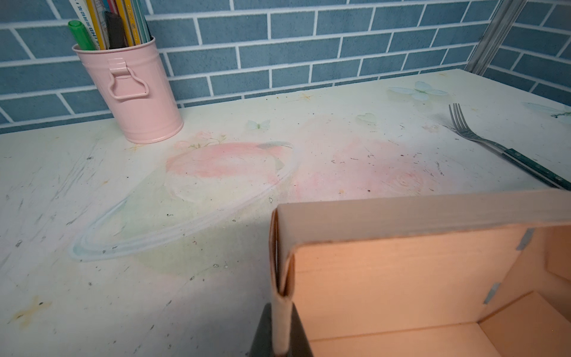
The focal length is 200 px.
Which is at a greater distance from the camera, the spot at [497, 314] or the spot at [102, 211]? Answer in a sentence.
The spot at [102, 211] is further away.
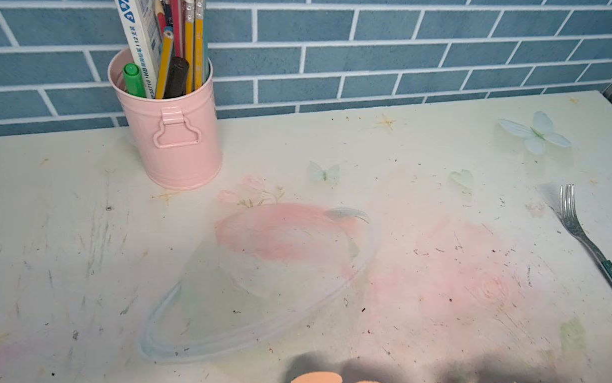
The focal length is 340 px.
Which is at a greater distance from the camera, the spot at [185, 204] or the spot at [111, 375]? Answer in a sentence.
The spot at [185, 204] is further away.
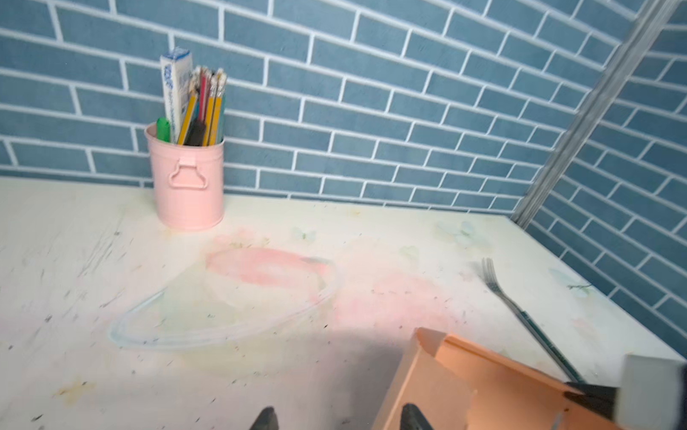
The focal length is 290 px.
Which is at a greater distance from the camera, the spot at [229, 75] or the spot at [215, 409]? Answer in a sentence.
The spot at [229, 75] is further away.
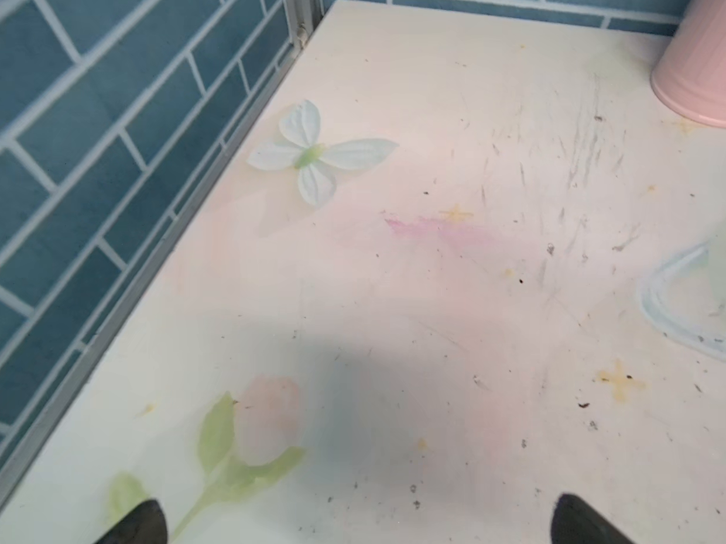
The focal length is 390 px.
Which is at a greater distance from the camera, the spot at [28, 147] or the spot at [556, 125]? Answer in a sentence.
The spot at [556, 125] is further away.
